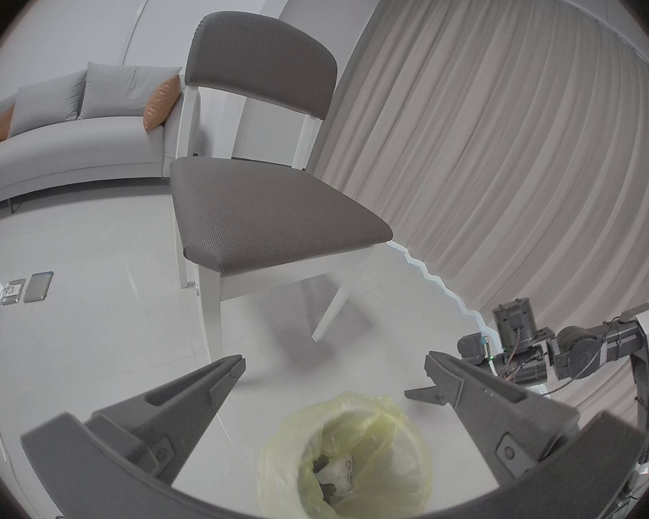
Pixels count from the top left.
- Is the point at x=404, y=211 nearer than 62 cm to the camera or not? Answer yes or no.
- No.
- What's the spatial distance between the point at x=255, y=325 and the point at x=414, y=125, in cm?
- 176.5 cm or so.
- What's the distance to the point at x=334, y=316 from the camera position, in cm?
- 55.6 cm from the camera.
